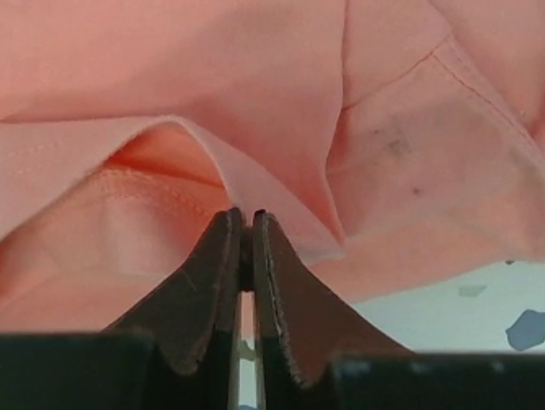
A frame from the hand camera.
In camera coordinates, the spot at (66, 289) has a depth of 219 millimeters.
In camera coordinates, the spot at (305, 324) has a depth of 84 millimeters.
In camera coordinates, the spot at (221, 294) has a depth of 95 millimeters.
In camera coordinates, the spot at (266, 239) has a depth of 122 millimeters.
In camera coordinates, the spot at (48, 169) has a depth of 181 millimeters.
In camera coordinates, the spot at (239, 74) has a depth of 181 millimeters.
